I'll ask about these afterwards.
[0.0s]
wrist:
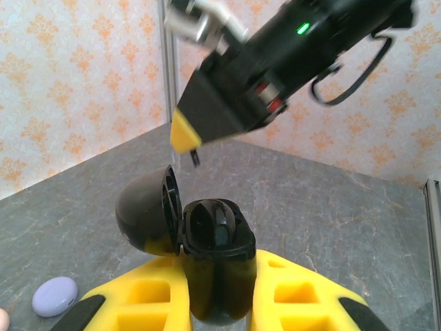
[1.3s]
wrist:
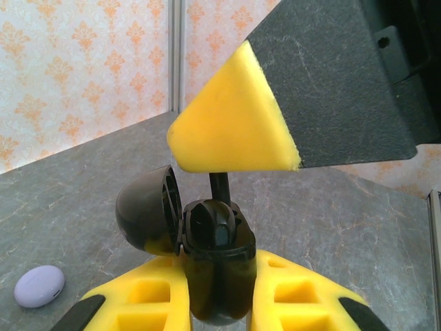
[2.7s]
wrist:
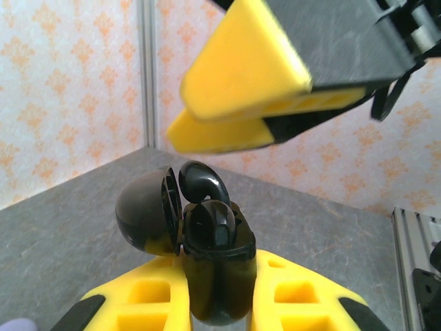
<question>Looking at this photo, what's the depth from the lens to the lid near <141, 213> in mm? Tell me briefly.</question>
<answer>I'd say 66 mm.</answer>
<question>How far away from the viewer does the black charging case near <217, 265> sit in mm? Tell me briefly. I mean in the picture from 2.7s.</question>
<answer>I'd estimate 65 mm.</answer>
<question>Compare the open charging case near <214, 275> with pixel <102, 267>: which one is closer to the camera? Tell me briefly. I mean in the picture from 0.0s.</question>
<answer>the open charging case near <214, 275></answer>
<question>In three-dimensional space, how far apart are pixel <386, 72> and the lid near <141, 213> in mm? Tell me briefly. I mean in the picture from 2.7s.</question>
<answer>It comes to 81 mm.</answer>
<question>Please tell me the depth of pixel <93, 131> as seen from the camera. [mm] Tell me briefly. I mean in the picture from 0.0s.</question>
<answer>About 686 mm.</answer>
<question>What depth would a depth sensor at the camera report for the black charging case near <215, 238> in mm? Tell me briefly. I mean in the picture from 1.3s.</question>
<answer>The depth is 68 mm.</answer>
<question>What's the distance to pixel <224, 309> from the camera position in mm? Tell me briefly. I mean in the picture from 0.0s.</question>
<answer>Somewhere near 71 mm.</answer>
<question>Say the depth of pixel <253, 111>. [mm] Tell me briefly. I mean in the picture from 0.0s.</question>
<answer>Pixel <253, 111> sits about 198 mm away.</answer>
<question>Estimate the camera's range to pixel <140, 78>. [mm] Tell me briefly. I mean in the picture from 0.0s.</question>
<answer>Roughly 775 mm.</answer>
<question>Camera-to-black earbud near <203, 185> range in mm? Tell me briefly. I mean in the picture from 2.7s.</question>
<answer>I'd say 78 mm.</answer>
